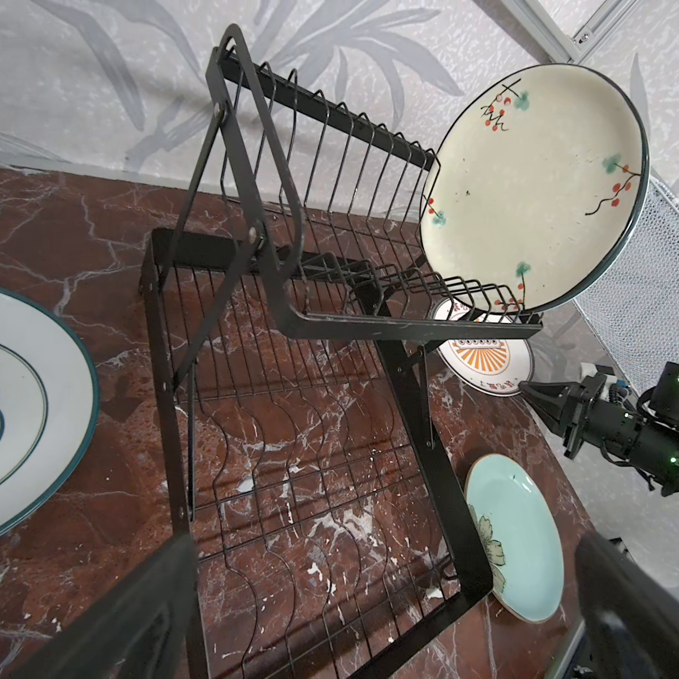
| alignment offset from the tool axis to the cream painted plate near <533, 196> | 5.1 inches to the right; 1.6 inches up |
| the cream painted plate near <533, 196> approach depth from fingertips | 11.2 inches |
